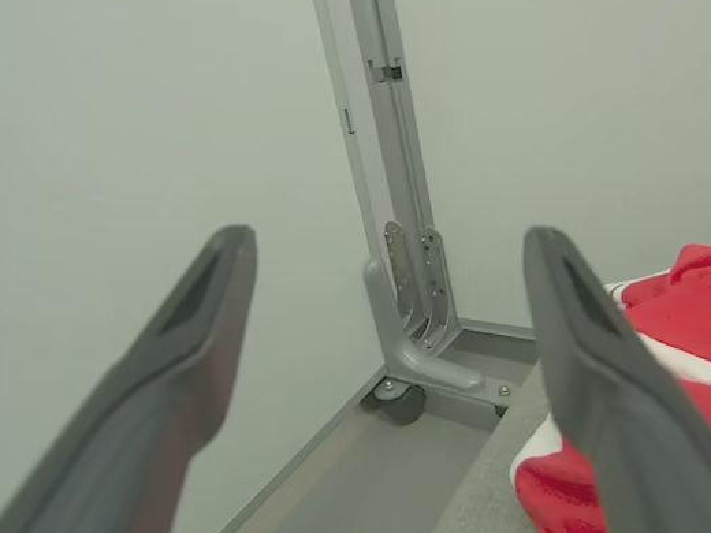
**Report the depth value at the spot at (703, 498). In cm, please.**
approximately 6.7 cm

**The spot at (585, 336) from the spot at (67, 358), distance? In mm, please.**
approximately 528 mm

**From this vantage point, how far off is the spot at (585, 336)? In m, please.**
approximately 0.086 m

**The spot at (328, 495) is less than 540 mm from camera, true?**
nope

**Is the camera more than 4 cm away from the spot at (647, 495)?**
yep

